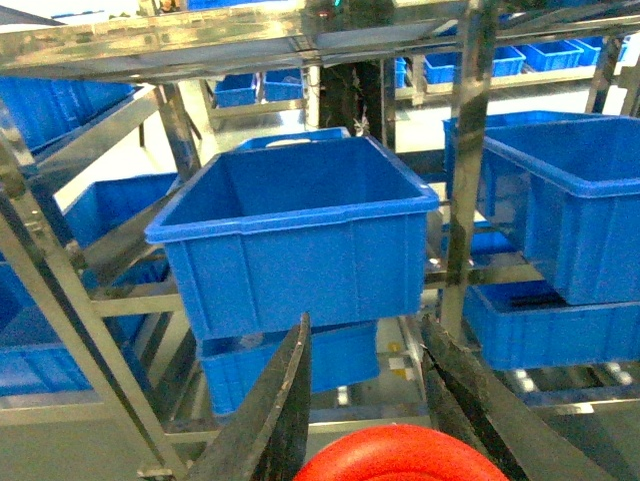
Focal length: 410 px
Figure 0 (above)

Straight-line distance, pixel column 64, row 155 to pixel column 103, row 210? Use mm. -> 799 millimeters or so.
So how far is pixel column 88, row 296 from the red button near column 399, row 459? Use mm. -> I'd say 765 millimeters.
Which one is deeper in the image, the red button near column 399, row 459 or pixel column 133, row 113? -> Looks like pixel column 133, row 113.
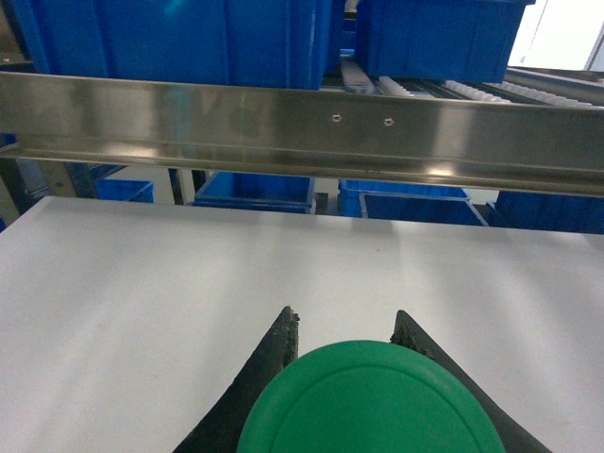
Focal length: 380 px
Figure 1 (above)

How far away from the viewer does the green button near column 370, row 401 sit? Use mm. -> 60 millimeters from the camera.
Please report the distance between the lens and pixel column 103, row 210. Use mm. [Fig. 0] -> It's roughly 1471 millimeters from the lens.
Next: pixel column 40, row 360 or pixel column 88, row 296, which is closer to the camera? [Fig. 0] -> It's pixel column 88, row 296.
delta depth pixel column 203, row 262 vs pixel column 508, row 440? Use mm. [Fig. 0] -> I'd say 422 millimeters.
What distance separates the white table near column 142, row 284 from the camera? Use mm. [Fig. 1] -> The camera is 425 millimeters from the white table near column 142, row 284.
